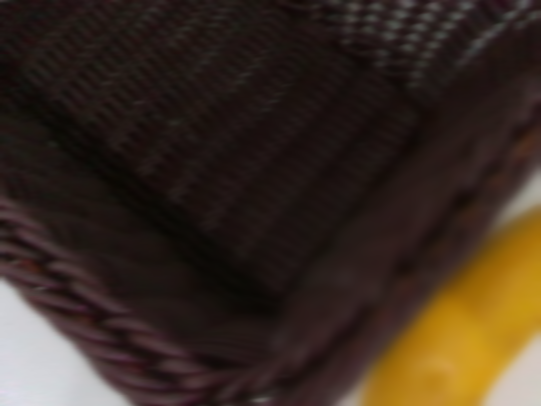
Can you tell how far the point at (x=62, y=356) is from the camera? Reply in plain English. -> The depth is 9.9 inches.
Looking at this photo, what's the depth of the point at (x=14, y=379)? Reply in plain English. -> Roughly 9.7 inches.
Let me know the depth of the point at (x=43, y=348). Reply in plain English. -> Roughly 9.9 inches from the viewpoint.
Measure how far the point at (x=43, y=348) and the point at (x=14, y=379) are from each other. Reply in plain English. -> It's about 0.7 inches.
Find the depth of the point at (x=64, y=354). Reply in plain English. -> That's 9.9 inches.
